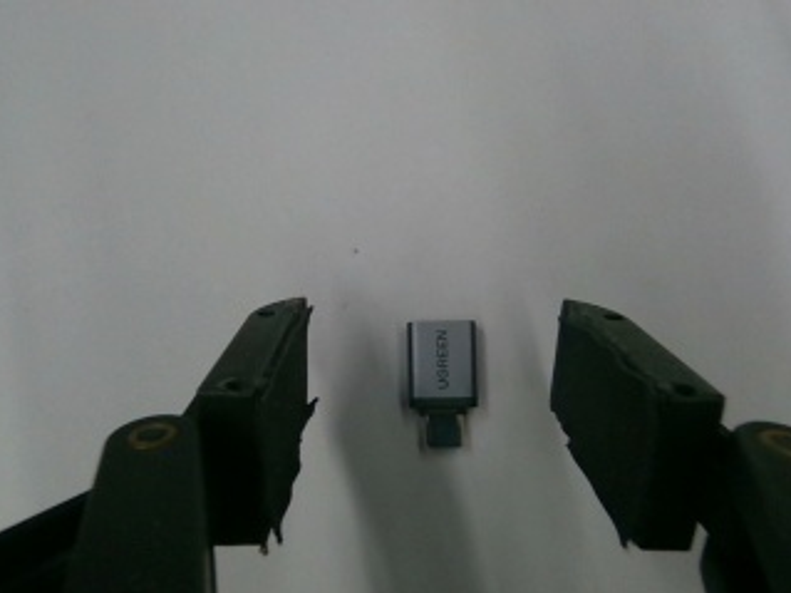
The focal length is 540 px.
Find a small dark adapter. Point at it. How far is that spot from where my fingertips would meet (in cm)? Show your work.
Where the fingertips would meet: at (421, 329), depth ~ 11.2 cm
Small dark adapter: at (442, 370), depth ~ 11.3 cm
Ahead = object depth - fingertip depth = 11.3 - 11.2 = 0.1 cm
Right of the fingertips ~ 0.5 cm
Down from the fingertips ~ 0.9 cm
Distance = sqrt(ahead**2 + right**2 + down**2) = sqrt(0.1**2 + 0.5**2 + 0.9**2) = 1.0 cm
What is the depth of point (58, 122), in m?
0.14
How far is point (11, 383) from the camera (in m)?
0.13
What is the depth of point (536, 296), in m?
0.12
